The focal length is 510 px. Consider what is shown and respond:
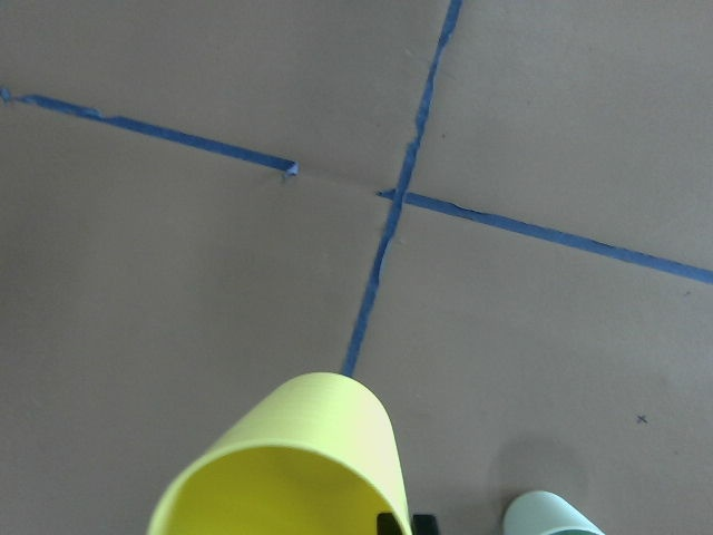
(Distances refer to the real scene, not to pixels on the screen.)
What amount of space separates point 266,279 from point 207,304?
0.055 m

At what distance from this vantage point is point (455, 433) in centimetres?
41.9

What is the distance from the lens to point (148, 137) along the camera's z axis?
443 mm

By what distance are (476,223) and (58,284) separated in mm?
360

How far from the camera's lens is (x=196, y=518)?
0.174m

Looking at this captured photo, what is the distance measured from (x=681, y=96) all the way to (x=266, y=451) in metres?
0.419

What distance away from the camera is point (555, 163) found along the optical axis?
1.376 feet

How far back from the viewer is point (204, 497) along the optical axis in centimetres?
17.9

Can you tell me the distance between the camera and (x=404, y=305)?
0.425m

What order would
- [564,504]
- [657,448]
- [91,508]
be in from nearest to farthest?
[564,504]
[657,448]
[91,508]

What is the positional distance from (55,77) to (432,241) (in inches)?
14.12

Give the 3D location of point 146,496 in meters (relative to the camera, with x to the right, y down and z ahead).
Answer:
(-0.179, 0.195, 0.435)

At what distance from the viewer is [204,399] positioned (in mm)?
434

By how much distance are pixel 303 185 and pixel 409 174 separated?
0.089 m

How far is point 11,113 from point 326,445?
0.461m

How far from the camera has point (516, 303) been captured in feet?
1.373

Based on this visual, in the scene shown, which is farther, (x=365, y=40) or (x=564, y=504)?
(x=365, y=40)

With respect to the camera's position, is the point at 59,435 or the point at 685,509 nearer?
the point at 685,509

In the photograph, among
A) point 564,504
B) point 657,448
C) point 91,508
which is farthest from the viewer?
point 91,508

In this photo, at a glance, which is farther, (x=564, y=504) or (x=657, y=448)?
(x=657, y=448)

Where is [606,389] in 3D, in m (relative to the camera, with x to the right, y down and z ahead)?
(0.199, 0.099, 0.412)

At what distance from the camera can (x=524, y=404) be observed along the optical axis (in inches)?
16.39

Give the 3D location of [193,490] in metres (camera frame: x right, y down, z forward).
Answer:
(-0.056, 0.077, 0.176)
